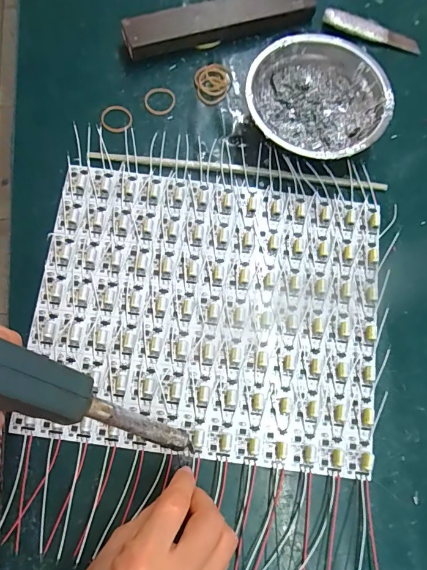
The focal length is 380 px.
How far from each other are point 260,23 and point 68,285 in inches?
12.76

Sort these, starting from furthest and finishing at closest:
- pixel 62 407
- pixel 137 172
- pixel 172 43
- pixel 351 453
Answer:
pixel 172 43 > pixel 137 172 > pixel 351 453 > pixel 62 407

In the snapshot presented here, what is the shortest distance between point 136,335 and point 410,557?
0.274 metres

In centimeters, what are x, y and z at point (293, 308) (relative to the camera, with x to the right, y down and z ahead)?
(6.8, 2.4, 33.0)

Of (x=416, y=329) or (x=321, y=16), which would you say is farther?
(x=321, y=16)

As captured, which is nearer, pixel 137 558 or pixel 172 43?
pixel 137 558

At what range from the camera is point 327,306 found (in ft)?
1.093

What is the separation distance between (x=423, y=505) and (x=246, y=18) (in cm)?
47.0

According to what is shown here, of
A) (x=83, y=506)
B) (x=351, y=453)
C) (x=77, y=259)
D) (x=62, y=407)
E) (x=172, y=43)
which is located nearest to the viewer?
(x=62, y=407)

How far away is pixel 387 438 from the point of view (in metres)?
0.301

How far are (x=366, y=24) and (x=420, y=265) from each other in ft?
0.863

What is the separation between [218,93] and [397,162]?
0.186 meters

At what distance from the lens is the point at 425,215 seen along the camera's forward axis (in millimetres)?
371

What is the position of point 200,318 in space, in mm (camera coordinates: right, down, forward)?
(-12, 32, 322)

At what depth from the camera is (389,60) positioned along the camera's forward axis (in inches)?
16.72

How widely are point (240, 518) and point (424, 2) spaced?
1.791 feet

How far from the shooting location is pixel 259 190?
1.205ft

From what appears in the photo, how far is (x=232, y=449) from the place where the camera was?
0.940ft

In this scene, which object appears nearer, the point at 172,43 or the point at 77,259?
the point at 77,259

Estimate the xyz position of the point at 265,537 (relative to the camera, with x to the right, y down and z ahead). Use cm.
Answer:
(3.9, 19.6, 26.9)

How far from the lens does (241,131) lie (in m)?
0.390

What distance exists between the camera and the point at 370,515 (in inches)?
11.06

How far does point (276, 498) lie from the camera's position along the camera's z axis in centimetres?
28.0
